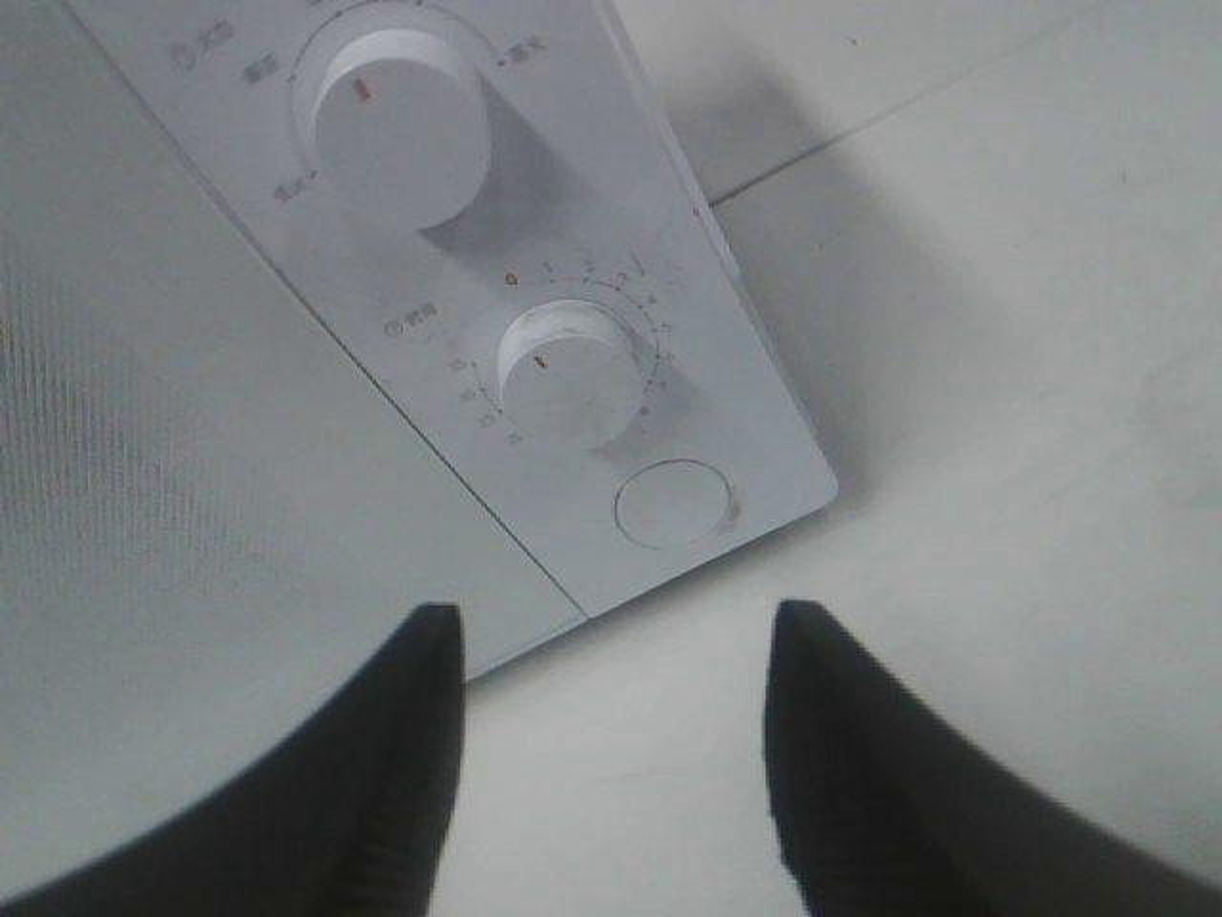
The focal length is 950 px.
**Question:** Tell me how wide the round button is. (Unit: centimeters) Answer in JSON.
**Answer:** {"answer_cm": 3.5}

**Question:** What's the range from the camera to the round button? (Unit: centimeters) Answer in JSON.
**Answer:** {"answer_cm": 28.9}

